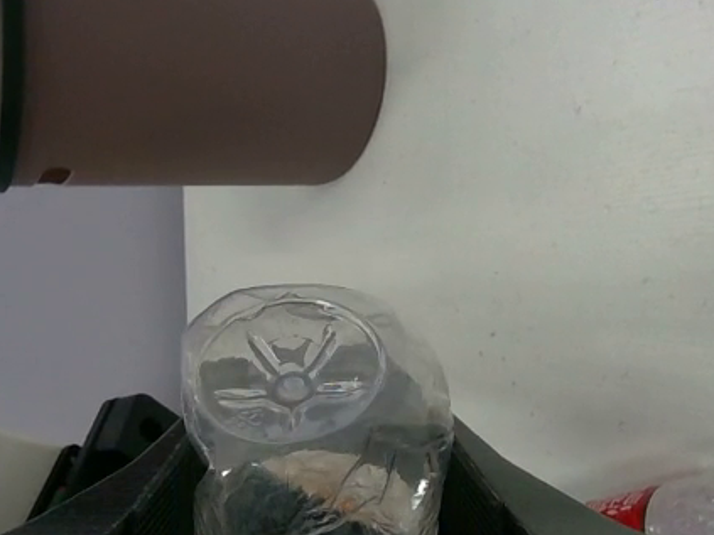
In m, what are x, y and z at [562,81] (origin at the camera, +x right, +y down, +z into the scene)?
(0.108, -0.097, 0.363)

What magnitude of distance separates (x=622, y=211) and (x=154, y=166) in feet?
0.907

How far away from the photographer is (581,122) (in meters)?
0.354

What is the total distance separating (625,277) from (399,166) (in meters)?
0.190

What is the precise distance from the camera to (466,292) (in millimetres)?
418

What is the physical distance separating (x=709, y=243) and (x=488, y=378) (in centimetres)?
14.9

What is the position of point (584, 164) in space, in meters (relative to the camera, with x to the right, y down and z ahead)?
(0.117, -0.052, 0.351)

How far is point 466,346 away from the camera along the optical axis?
417 mm

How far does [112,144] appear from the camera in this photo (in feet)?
1.282

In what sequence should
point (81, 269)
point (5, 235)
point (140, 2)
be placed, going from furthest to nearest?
point (81, 269), point (5, 235), point (140, 2)

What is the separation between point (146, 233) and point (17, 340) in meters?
0.194

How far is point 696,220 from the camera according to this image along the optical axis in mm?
303

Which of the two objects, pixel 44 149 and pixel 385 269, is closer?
pixel 44 149

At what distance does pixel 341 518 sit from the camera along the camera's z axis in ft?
0.378

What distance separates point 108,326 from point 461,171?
0.528 metres

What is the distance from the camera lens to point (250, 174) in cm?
47.4

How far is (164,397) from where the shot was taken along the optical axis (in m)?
0.822

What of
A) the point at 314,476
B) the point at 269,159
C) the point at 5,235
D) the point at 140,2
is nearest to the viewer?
the point at 314,476

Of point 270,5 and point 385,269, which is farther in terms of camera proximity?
point 385,269

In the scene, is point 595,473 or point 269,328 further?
point 595,473

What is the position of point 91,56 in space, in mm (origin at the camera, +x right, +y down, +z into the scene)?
(-140, -111, 353)

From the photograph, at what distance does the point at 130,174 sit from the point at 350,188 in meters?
0.168

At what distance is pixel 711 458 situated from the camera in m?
0.294
